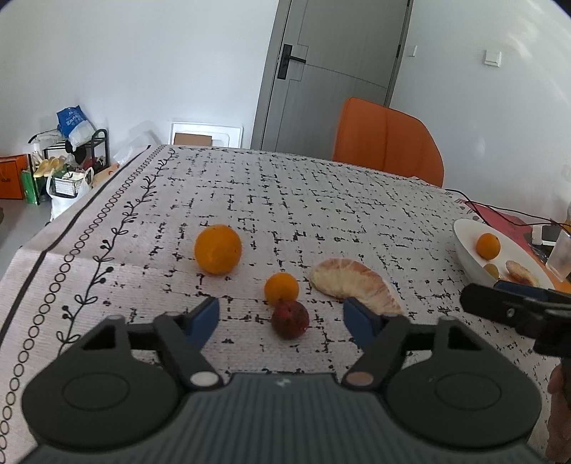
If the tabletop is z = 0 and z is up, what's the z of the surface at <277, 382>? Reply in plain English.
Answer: It's 0.086 metres up.
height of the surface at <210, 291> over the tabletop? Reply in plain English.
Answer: It's 0.000 metres up.
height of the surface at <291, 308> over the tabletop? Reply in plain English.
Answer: It's 0.017 metres up.
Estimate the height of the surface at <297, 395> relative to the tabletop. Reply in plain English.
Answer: Its height is 0.088 metres.
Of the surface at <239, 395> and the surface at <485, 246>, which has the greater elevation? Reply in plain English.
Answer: The surface at <239, 395> is higher.
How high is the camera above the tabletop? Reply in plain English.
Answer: It's 0.147 metres up.
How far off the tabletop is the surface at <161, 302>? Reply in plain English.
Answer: Its height is 0.000 metres.
